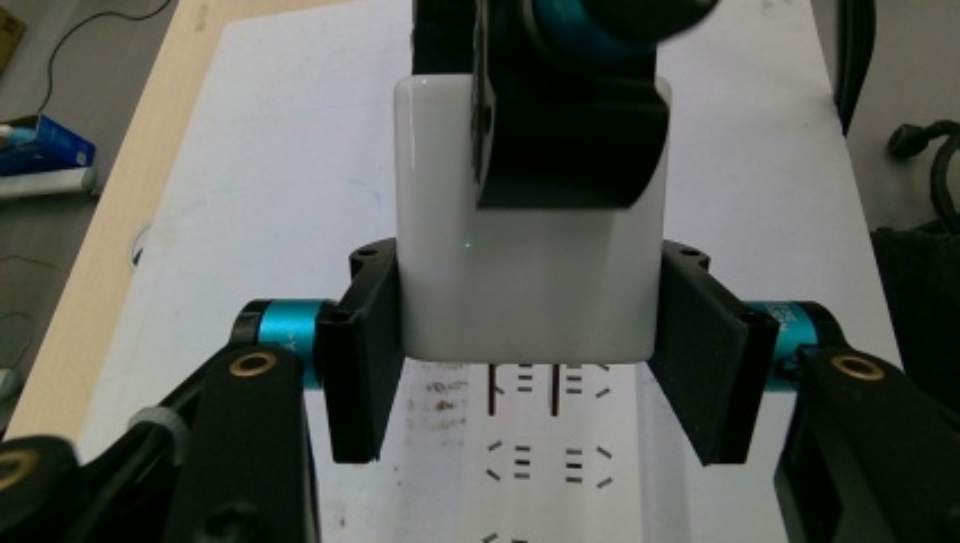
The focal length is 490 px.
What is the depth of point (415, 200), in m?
0.089
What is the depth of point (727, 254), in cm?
28.8
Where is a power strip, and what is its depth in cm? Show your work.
Position in the image: (551, 451)
Endpoints: (465, 453), (637, 453)
Apparent size = 637 - 465 = 172 px
Actual size: about 8.5 cm
Depth = focal length * actual size / apparent size = 490 * 8.5 / 172 = 24.2 cm
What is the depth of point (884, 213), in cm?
84.7
